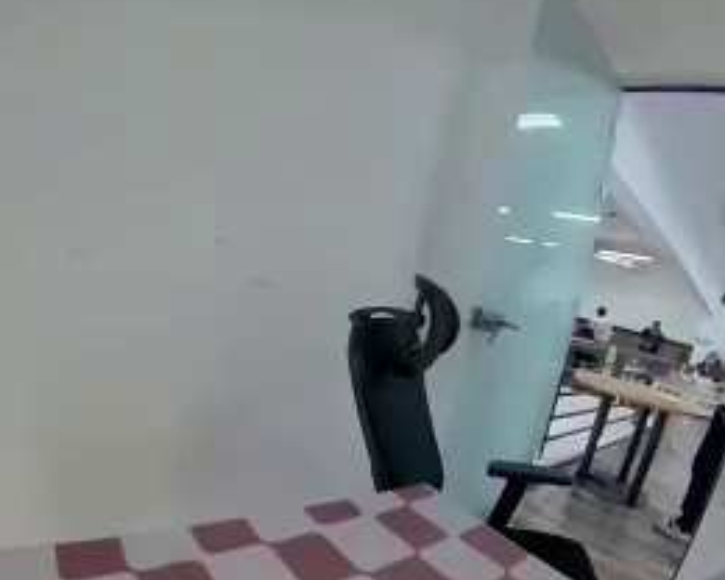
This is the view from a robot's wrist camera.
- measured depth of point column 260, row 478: 41.6 inches
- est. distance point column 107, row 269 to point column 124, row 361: 7.5 inches
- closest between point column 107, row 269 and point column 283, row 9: Point column 107, row 269
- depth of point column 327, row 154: 42.4 inches
